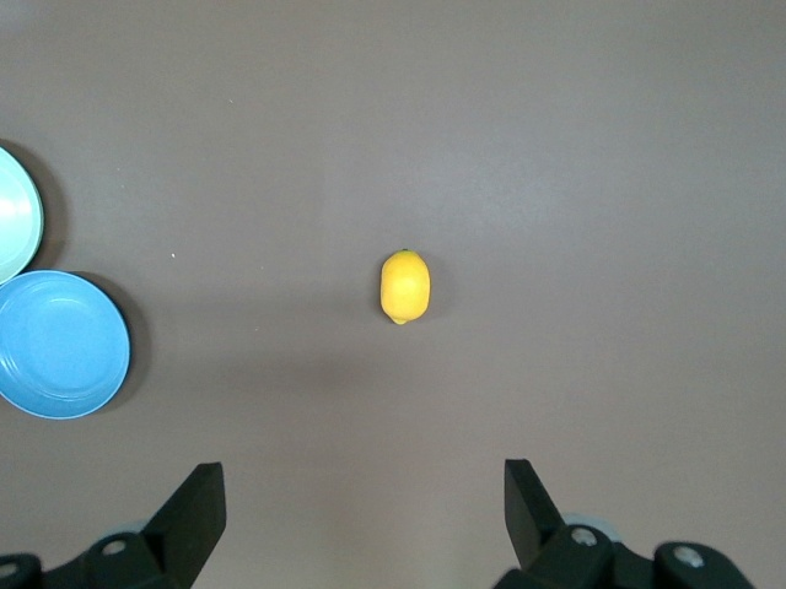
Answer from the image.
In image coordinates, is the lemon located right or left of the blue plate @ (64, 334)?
Right.
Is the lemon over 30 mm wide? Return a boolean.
True
